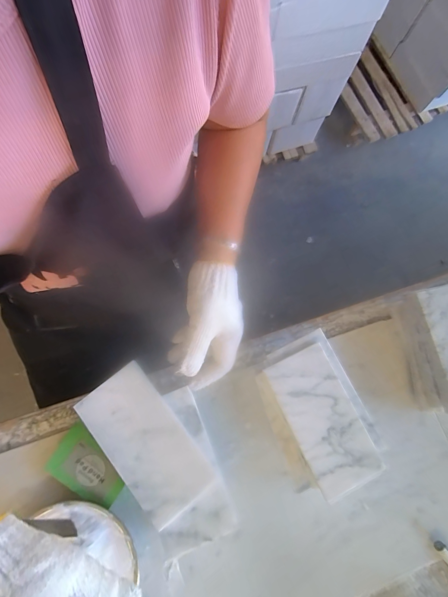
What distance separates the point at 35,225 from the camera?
0.225 meters

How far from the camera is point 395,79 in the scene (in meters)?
1.065

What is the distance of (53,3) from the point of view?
13.5 cm

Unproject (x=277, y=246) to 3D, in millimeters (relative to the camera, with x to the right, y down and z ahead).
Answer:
(255, -251, 1354)

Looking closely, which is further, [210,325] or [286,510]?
[286,510]

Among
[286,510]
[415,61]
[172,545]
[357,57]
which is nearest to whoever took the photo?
[172,545]

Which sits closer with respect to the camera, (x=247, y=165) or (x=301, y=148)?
(x=247, y=165)

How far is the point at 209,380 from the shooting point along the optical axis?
0.317 meters

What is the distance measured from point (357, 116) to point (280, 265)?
667 mm

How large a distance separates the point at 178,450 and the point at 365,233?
129.1cm

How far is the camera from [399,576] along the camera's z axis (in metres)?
0.357

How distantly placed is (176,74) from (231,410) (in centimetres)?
36.0

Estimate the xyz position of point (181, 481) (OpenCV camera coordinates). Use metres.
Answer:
(-0.043, 0.183, 0.282)

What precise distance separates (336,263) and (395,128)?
0.563 metres

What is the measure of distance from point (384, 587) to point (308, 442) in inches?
9.29

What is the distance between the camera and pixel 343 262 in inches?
52.10

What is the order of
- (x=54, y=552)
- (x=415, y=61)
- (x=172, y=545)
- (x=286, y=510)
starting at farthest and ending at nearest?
(x=415, y=61), (x=286, y=510), (x=172, y=545), (x=54, y=552)

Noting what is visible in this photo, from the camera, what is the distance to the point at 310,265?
1.354 meters

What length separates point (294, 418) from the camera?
0.314 meters

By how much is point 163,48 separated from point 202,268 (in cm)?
17.8

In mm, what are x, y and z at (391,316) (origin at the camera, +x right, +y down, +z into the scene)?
(246, 26, 416)

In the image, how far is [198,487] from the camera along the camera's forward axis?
28.3cm

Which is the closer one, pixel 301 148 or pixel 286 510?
pixel 286 510
